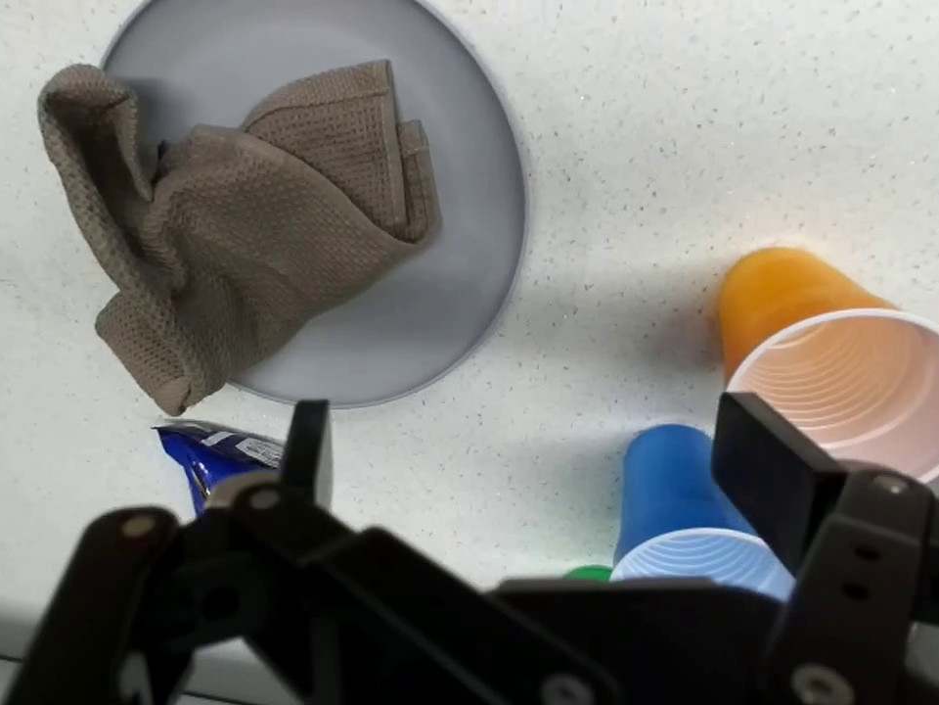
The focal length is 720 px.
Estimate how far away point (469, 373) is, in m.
0.45
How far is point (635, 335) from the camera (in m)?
0.41
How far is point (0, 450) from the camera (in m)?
0.58
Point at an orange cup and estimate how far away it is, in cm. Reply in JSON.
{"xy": [863, 370], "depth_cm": 33.2}
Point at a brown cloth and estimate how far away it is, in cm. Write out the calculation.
Position in the image: (245, 231)
Edges: (92, 249), (428, 155)
Apparent size = √((428 - 92)² + (249 - 155)²) = 349 px
True size ≈ 18.2 cm
Depth = focal length × true size / apparent size = 720 × 18.2 / 349 = 37.5 cm
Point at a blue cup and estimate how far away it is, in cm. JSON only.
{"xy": [676, 500], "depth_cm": 36.1}
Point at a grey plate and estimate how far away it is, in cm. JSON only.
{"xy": [201, 52], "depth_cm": 39.0}
